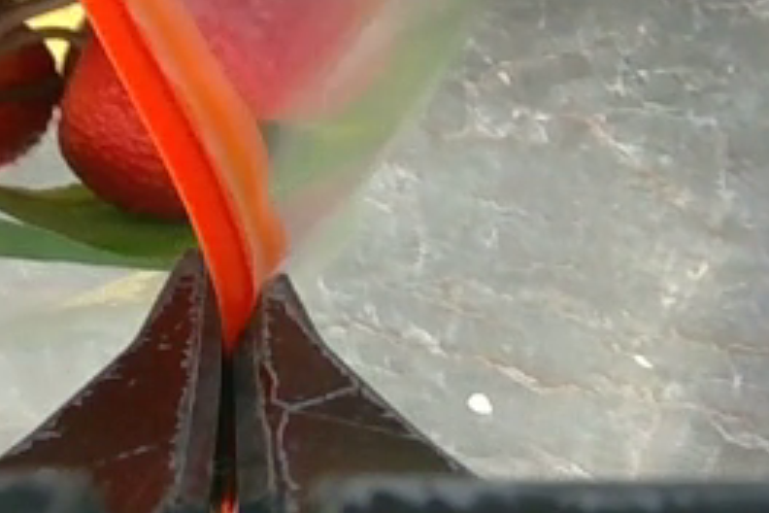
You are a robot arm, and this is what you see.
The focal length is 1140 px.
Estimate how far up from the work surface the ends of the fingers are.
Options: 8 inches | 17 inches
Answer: 8 inches
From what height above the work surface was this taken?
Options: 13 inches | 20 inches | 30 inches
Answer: 13 inches
